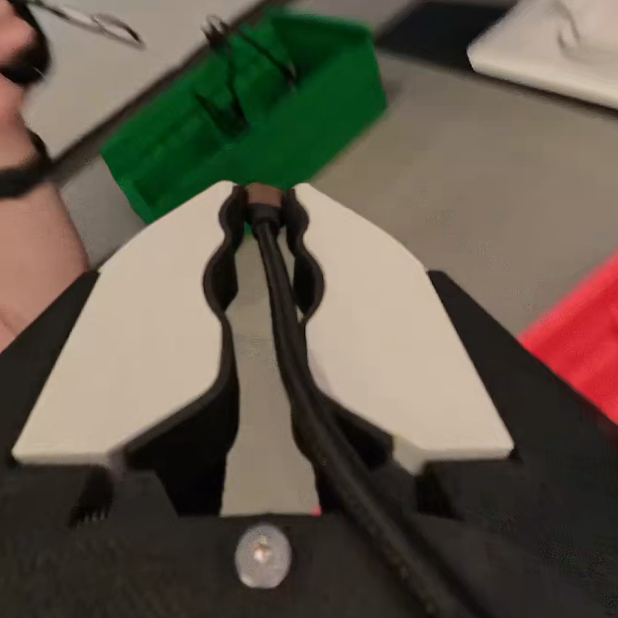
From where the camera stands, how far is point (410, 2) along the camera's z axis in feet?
2.011

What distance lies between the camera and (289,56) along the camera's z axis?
1.962 feet

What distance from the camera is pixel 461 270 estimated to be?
37.9cm

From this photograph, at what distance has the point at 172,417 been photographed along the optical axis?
7.1 cm

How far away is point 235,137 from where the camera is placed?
59.5 cm

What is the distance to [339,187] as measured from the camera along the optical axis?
48.2 cm

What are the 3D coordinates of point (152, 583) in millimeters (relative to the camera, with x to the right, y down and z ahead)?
(-16, 26, 53)

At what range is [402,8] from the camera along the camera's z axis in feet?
2.022

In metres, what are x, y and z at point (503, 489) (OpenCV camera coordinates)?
(0.023, 0.021, 0.067)

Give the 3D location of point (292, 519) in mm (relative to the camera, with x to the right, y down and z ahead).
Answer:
(-2, 22, 59)

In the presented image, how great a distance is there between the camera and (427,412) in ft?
0.245

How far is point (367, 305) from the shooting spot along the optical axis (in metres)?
0.090
